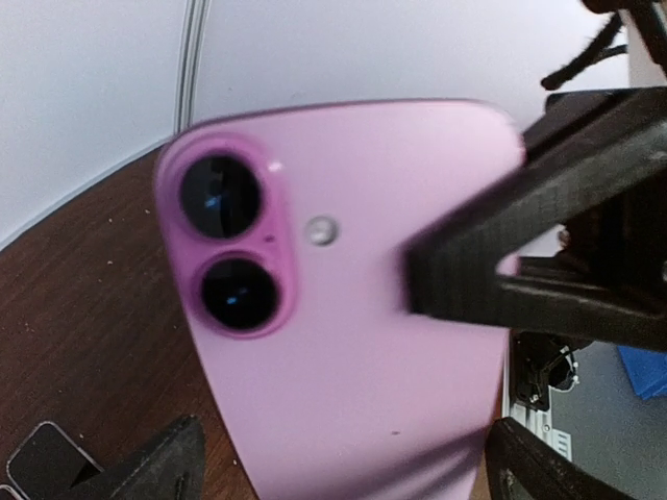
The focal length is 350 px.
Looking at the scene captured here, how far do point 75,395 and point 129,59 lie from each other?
1.696 ft

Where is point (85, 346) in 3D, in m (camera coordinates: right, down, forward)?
(-0.276, 0.092, 0.301)

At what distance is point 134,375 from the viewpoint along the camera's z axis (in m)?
0.30

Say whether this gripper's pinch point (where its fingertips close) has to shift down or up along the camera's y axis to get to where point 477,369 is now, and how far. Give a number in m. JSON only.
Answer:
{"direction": "up", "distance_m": 0.026}

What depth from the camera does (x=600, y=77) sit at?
39.3cm

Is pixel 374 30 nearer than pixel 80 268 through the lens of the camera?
No

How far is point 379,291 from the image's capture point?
0.07m

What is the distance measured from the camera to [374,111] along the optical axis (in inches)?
2.27

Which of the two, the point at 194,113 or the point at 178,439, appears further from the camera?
the point at 194,113

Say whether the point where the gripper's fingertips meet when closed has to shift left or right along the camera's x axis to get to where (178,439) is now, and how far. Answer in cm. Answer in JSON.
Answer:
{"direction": "left", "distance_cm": 4.5}

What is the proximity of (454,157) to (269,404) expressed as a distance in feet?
0.22

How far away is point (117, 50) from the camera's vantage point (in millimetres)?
415

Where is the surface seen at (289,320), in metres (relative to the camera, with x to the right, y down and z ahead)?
(-0.011, 0.012, 0.069)

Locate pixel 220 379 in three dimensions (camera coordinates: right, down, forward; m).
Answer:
(-0.027, 0.027, 0.073)

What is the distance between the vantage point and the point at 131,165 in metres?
0.54

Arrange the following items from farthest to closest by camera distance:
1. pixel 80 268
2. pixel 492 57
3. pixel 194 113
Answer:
pixel 194 113 → pixel 492 57 → pixel 80 268

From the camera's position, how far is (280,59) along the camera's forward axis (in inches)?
21.83

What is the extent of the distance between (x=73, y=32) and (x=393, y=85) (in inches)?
19.93

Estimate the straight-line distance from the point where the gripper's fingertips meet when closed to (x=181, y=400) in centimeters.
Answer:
27.6

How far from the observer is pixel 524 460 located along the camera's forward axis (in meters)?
0.07

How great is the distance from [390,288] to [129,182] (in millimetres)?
584

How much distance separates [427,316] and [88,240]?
49.4 cm

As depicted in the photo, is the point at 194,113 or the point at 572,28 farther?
the point at 194,113

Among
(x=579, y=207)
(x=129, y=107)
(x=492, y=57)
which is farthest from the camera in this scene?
(x=129, y=107)

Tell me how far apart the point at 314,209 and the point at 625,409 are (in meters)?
0.69

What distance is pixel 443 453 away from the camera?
0.09 meters

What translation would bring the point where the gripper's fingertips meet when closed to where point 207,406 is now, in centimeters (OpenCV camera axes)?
(-13.3, 9.0, 21.4)
